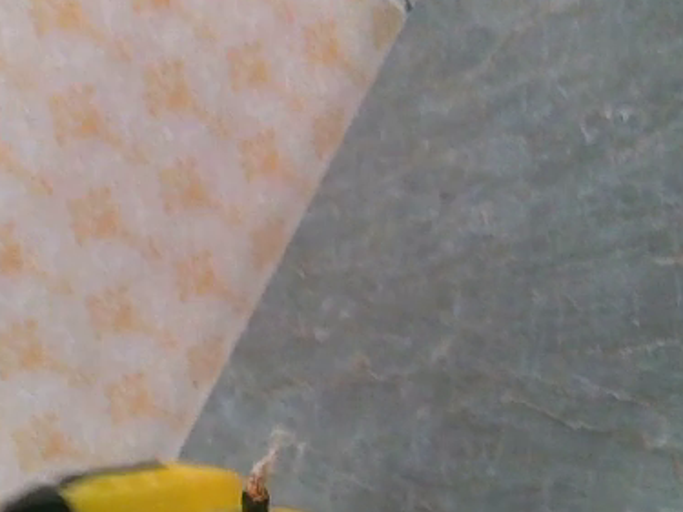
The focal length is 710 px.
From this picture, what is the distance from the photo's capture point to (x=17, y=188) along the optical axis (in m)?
0.607

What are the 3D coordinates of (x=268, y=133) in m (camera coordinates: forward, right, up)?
(0.753, -0.078, 0.128)

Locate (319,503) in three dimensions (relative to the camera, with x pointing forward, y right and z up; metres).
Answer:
(0.494, -0.016, -0.174)

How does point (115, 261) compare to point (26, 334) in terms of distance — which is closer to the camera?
point (26, 334)

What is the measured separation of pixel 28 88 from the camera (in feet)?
1.980

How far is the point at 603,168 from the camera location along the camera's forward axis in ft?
1.539

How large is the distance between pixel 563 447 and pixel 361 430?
15.3 centimetres

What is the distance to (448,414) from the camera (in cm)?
45.7

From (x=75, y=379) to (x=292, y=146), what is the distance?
0.331 meters

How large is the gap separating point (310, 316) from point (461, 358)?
0.565 ft

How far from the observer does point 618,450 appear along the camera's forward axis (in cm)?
37.3

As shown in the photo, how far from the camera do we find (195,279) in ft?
2.370

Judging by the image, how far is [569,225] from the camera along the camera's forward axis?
46.6 centimetres

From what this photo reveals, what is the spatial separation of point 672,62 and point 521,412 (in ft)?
0.792

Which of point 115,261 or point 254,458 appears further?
point 115,261

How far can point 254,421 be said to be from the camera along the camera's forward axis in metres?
0.591

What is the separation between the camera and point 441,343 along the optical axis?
49.1 centimetres

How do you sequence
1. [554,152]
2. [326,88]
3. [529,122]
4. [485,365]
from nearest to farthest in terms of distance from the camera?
1. [485,365]
2. [554,152]
3. [529,122]
4. [326,88]

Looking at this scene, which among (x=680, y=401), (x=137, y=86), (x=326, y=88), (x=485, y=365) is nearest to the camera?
(x=680, y=401)

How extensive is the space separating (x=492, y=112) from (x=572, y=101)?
0.070m

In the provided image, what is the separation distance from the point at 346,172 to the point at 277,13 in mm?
197

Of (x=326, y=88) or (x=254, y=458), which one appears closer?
(x=254, y=458)

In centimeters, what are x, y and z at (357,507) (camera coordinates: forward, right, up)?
(46.9, 1.1, -16.6)
